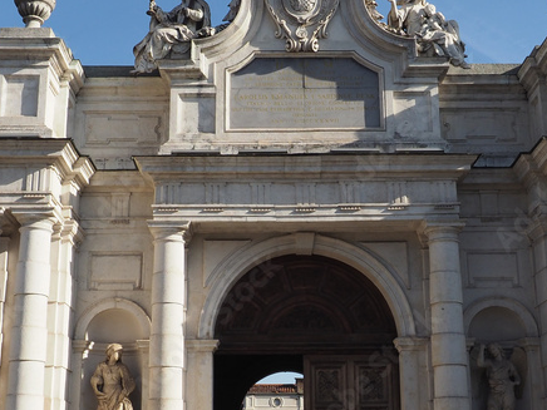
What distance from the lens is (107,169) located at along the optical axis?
16.3 m

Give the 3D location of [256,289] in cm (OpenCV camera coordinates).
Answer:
(-32, 157, 1682)

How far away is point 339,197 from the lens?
15.6 metres

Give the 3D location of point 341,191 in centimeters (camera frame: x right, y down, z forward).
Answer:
(118, -24, 1561)

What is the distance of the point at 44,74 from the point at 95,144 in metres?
1.72

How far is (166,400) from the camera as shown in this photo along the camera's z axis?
47.9 feet

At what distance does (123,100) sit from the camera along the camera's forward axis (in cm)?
1696

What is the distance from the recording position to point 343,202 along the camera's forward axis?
15.6 metres

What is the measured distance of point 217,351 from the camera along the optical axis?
16.3 m

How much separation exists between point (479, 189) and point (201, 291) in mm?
5386

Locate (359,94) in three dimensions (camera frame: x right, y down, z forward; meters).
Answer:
(1.57, -2.02, 16.52)

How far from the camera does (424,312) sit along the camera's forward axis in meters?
15.8

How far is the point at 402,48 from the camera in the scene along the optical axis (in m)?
16.5

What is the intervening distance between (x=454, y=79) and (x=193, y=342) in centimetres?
690

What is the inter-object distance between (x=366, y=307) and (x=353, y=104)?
375cm

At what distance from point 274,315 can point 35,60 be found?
6257mm

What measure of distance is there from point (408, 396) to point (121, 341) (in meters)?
5.15

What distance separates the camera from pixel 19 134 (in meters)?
15.3
